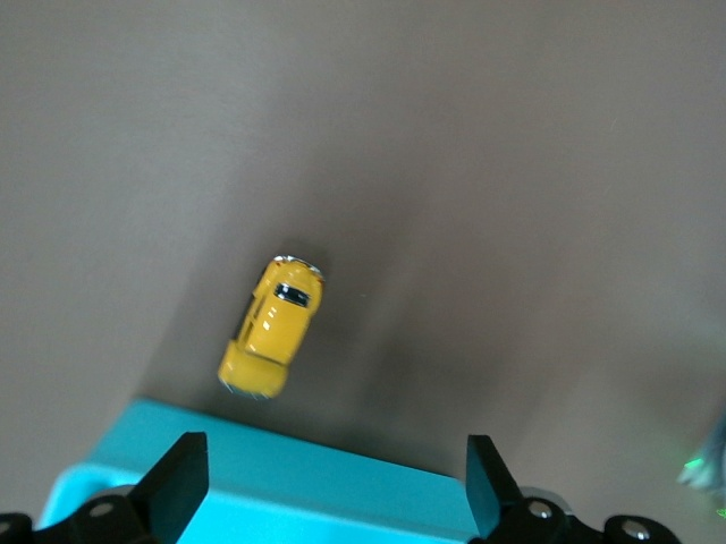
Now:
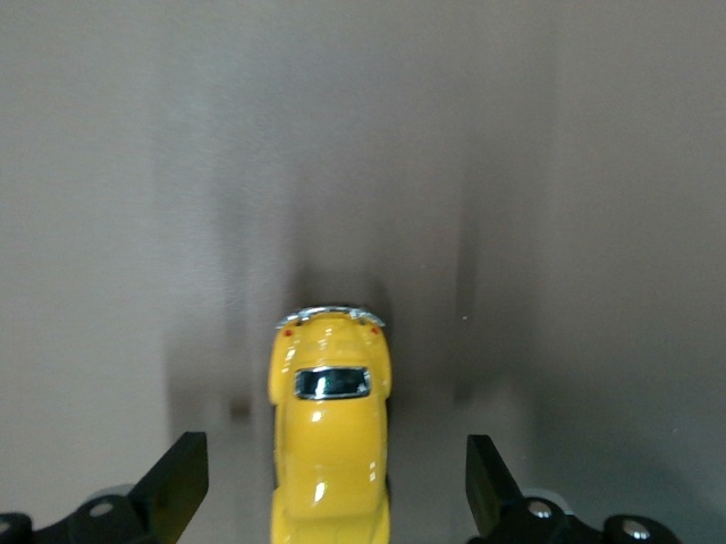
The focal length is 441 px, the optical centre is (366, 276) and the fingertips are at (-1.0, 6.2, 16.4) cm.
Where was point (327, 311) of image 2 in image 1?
[299, 261]
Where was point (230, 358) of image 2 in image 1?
[243, 259]
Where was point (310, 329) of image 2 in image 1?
[288, 266]
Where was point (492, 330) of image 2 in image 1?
[373, 306]
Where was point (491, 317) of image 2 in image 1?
[375, 300]
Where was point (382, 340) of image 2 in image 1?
[321, 287]
